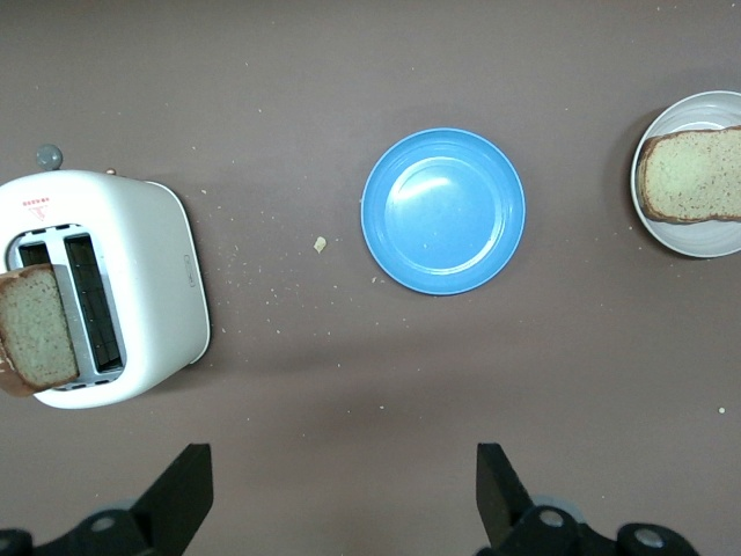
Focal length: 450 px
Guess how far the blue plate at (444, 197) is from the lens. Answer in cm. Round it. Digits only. 55
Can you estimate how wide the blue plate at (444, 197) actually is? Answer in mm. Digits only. 199
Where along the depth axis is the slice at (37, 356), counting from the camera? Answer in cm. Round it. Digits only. 37
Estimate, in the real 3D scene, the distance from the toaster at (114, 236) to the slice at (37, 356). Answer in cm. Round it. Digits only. 12
